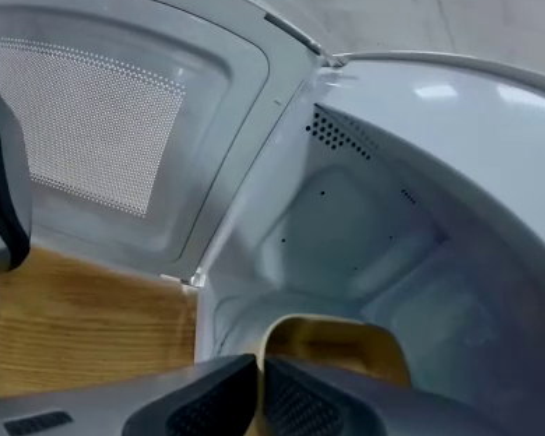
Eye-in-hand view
Compute the depth of the spot at pixel (379,94) in camera coordinates.
1) 77 mm
2) 168 mm
3) 52 mm
4) 114 mm
Answer:
1)
Compute the depth of the spot at pixel (326,94) in camera coordinates.
1) 226 mm
2) 115 mm
Answer:
2)
Compute the depth of the spot at pixel (105,368) in camera coordinates.
1) 1289 mm
2) 121 mm
3) 266 mm
4) 586 mm
Answer:
2)
Compute the depth of the spot at pixel (214,351) in camera coordinates.
1) 69 mm
2) 256 mm
3) 132 mm
4) 493 mm
Answer:
3)
Compute the depth of the spot at pixel (373,222) in camera coordinates.
1) 321 mm
2) 213 mm
Answer:
2)
